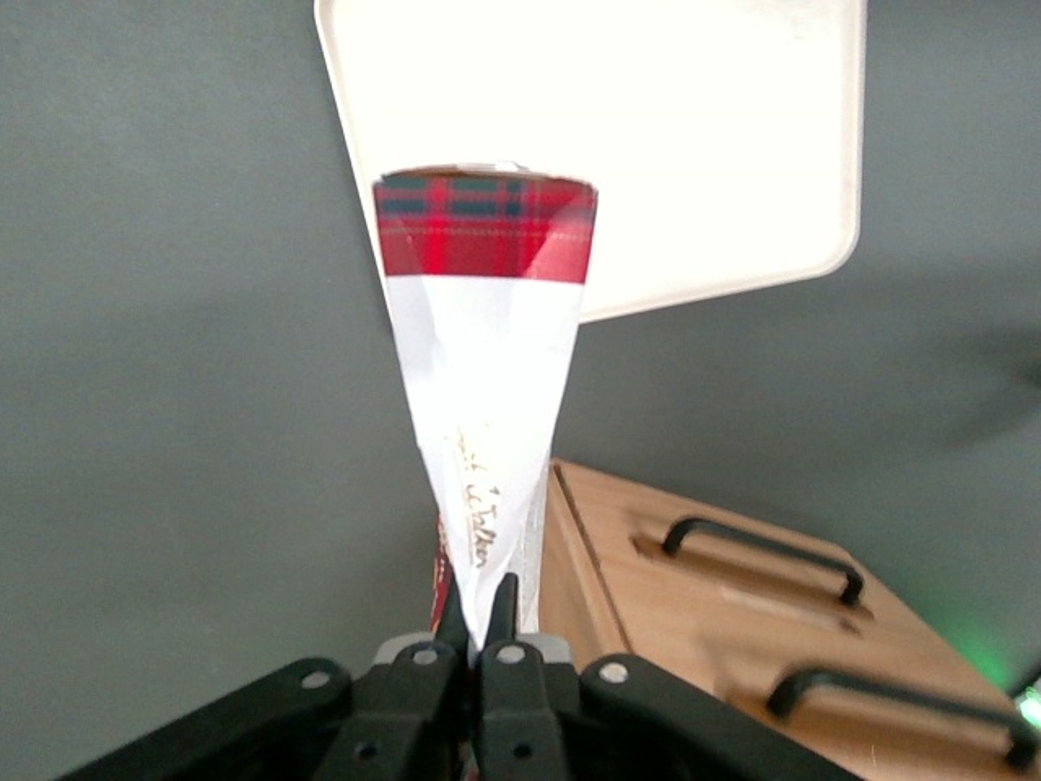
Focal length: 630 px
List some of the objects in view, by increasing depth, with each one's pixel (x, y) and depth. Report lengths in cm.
1. wooden drawer cabinet: [731, 604], 39.5 cm
2. white plastic tray: [719, 140], 48.2 cm

